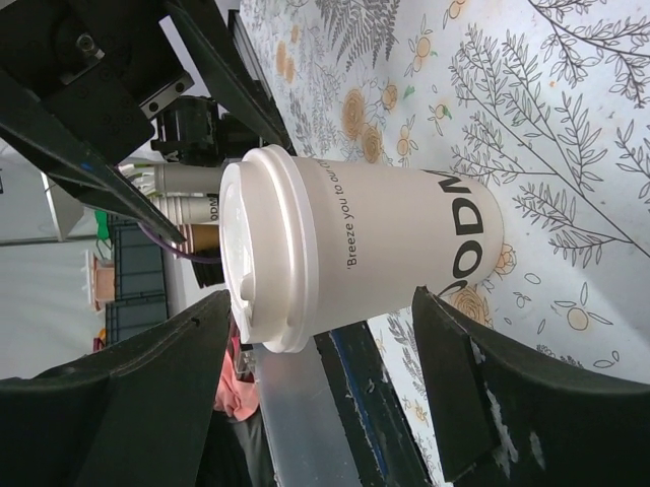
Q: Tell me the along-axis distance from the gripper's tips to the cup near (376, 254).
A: 1.9 centimetres
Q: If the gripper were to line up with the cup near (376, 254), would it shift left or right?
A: Right
